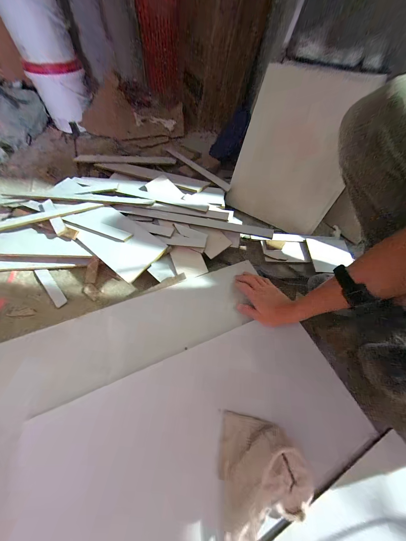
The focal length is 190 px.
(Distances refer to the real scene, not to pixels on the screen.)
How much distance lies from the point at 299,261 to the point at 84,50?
5.539 ft

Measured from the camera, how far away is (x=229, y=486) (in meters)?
0.285

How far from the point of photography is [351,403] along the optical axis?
0.364 meters

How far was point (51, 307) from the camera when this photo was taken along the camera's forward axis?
21.60 inches

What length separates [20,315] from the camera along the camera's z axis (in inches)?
20.50

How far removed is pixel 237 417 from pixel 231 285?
0.918 feet

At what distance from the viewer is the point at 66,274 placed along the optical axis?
0.602 meters

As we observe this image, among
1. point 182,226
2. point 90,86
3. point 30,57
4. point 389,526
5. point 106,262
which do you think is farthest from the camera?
point 90,86

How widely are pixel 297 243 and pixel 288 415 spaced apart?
1.617ft

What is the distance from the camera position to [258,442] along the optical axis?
30.7cm

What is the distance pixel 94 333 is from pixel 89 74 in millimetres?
1633

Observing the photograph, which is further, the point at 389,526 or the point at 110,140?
the point at 110,140

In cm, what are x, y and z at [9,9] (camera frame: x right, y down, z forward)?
(-87.9, -118.5, 84.2)

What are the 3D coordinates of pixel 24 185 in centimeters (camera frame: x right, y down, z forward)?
(-82.9, -39.3, 86.4)

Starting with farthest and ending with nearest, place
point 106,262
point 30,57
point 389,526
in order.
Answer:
1. point 30,57
2. point 106,262
3. point 389,526

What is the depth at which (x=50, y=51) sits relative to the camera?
39.24 inches

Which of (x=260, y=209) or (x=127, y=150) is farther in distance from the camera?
(x=127, y=150)

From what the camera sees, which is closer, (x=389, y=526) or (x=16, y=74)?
(x=389, y=526)

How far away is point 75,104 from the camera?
1.192 meters

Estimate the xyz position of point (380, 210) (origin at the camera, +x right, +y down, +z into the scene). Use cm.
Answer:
(36.5, -12.3, 38.2)

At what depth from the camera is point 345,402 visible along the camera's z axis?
36.5 cm

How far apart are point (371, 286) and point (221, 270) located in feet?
1.078

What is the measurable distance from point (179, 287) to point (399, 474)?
53.1 cm
